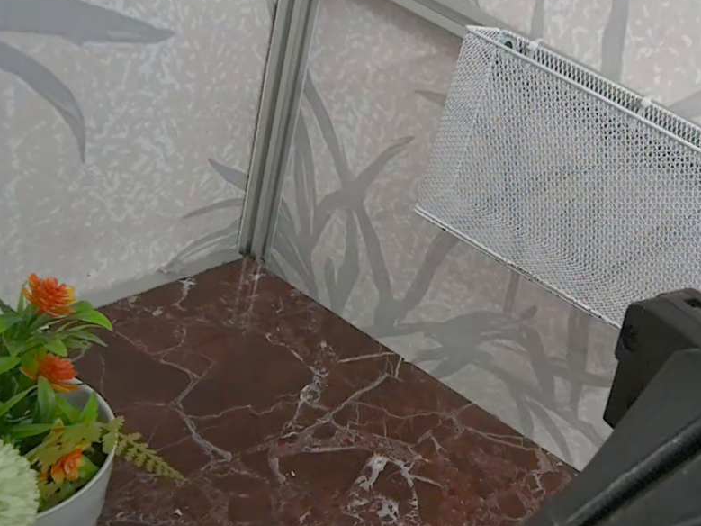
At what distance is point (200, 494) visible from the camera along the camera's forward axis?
53.8 cm

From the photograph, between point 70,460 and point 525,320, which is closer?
point 70,460

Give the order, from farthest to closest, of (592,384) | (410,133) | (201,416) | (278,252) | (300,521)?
(278,252)
(410,133)
(592,384)
(201,416)
(300,521)

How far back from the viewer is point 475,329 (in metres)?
0.787

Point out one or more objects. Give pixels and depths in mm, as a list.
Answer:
- flower pot [76, 484]: 402 mm

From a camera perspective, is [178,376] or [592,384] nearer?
[178,376]

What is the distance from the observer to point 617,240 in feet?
2.066

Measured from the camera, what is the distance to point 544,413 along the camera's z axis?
0.753m

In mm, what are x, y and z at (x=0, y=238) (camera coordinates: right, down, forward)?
(-309, -13, 663)

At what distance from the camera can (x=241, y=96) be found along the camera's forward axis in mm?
831

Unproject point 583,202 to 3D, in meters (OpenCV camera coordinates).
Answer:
(0.256, -0.064, 0.645)

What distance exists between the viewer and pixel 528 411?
0.764m

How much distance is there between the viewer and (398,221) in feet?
2.690

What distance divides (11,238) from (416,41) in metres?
0.453

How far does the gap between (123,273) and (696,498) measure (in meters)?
0.757

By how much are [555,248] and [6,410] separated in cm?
51.5

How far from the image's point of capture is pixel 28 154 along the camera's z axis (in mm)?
655
